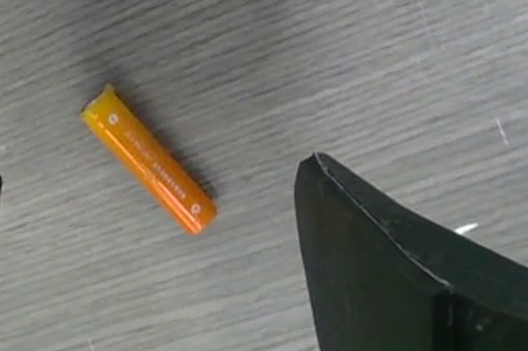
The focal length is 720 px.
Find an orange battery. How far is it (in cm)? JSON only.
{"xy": [110, 118], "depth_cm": 17.3}
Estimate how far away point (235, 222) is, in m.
0.19
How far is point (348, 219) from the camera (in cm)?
10.8
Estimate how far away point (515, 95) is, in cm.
16.8
